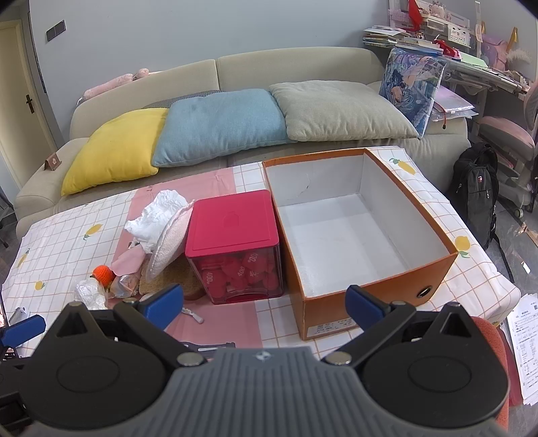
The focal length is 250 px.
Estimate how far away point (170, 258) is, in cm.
31.6
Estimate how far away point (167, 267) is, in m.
0.388
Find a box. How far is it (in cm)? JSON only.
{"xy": [352, 225], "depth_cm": 46.5}
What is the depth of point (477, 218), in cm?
71.6
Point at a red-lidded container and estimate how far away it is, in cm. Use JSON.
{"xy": [232, 249], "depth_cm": 30.0}
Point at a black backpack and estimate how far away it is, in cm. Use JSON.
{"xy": [473, 190], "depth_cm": 68.7}
